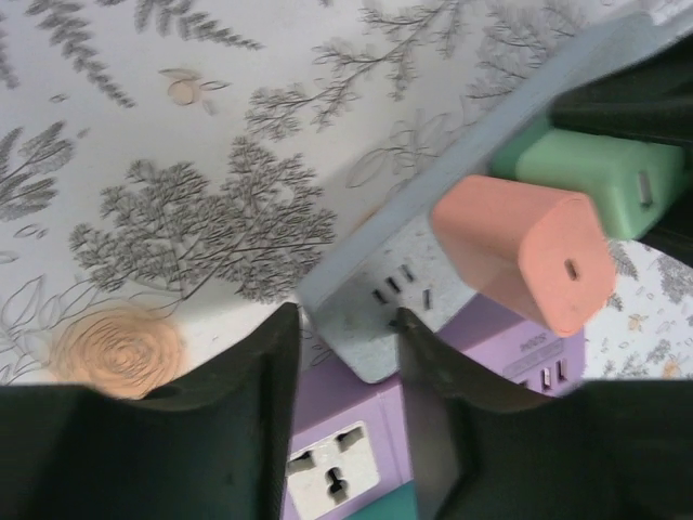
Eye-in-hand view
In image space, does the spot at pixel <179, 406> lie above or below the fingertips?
below
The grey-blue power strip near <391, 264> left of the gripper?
nope
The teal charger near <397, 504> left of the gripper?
nope
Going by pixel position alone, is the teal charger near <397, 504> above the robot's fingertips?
nope
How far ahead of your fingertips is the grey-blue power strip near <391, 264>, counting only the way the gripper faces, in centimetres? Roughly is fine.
1
